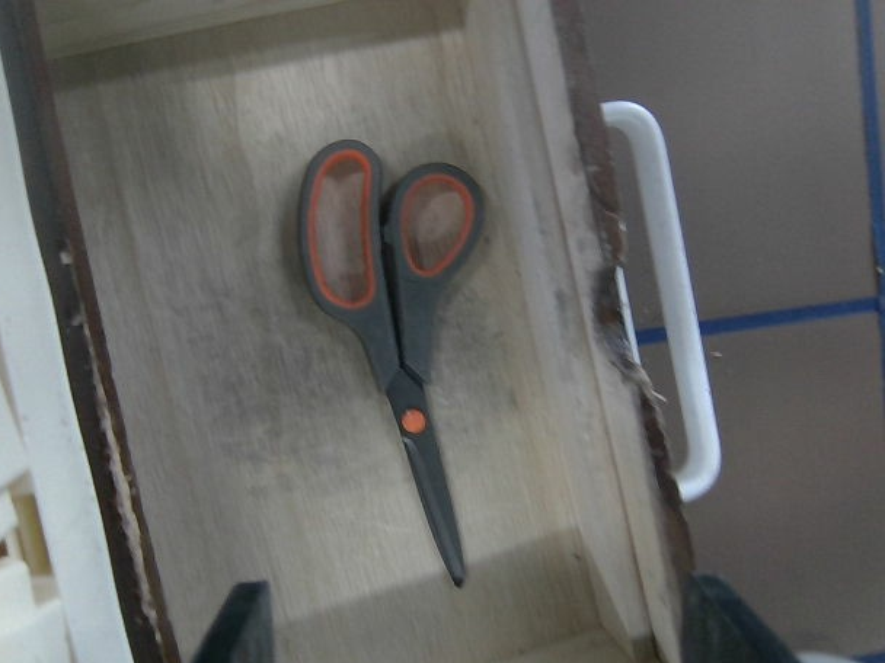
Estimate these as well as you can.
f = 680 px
<question>Homework: in the wrist camera image, how far above or below the gripper axis is the white handle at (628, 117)? Round it.</question>
<answer>5 inches up</answer>
<question>aim check on the scissors, tolerance 2 inches</question>
<answer>no</answer>
<question>Is the white handle sitting left or right of the fingertips?</question>
<answer>right</answer>
<question>Report the distance the scissors lies ahead of the fingertips along the gripper's heading. Round it.</question>
<answer>5 inches</answer>
